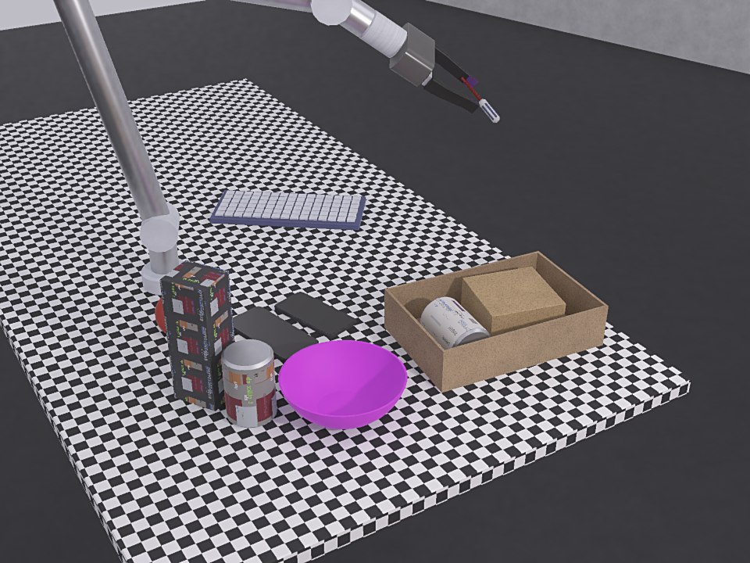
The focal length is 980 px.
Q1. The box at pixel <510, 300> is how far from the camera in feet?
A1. That's 5.2 ft.

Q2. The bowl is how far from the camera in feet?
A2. That's 4.9 ft.

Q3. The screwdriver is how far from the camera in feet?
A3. That's 5.4 ft.

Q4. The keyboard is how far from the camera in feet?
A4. That's 6.5 ft.

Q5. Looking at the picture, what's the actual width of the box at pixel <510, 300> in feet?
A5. Somewhere near 0.5 ft.

